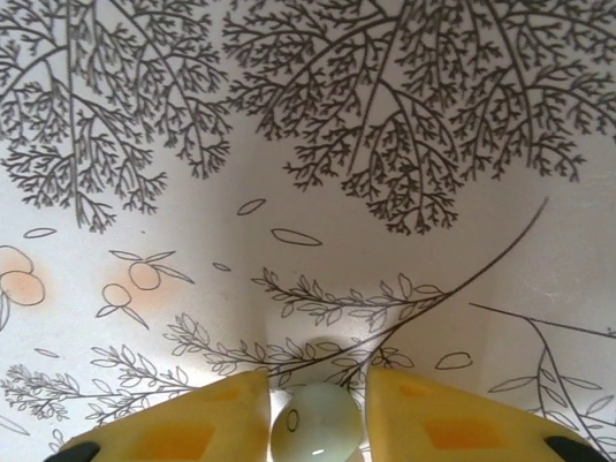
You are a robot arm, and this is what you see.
The Euclidean distance from the earbud near 316,431 to the spot at 146,19 measures 76 mm.
A string stretched from the spot at 175,116 to the spot at 33,243 would measure 44 mm.
A string stretched from the spot at 198,416 to the spot at 417,59 would measure 64 mm.
